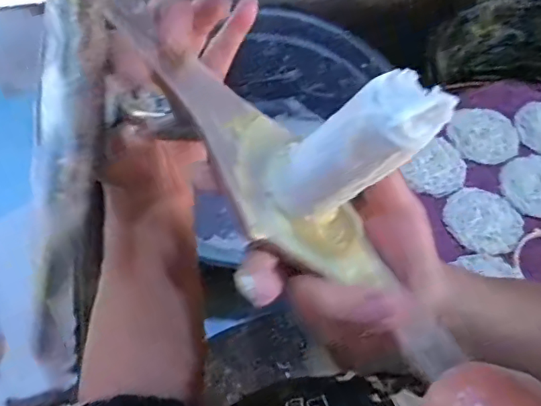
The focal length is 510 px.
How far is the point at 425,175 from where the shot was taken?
1.863 feet

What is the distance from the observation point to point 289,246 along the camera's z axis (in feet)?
0.805

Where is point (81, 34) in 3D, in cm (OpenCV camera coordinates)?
(-7.9, -7.1, 21.1)

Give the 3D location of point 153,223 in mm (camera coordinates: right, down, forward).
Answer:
(-74, 13, 324)

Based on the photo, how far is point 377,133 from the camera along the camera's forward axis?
183 millimetres

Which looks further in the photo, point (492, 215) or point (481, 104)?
point (481, 104)

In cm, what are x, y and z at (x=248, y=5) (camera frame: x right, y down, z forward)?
(-1.2, -11.1, 28.1)

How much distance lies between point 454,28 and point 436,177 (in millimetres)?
419

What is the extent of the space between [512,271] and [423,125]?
39.3 cm

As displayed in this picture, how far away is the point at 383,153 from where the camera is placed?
0.187 meters

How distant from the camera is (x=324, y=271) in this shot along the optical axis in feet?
0.809

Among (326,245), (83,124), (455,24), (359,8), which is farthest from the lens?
(359,8)

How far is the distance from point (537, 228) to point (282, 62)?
46.8 centimetres

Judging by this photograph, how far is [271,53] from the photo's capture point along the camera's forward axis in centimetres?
82.5

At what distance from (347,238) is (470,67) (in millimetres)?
753

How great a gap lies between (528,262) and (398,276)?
1.081ft

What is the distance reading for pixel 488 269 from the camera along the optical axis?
518 mm

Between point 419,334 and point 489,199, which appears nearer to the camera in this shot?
point 419,334

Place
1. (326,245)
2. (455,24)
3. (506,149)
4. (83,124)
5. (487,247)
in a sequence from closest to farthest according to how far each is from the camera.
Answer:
(83,124), (326,245), (487,247), (506,149), (455,24)

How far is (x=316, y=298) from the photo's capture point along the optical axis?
238mm

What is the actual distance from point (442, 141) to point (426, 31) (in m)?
0.395

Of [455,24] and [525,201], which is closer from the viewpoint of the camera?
[525,201]

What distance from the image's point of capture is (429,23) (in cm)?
88.2
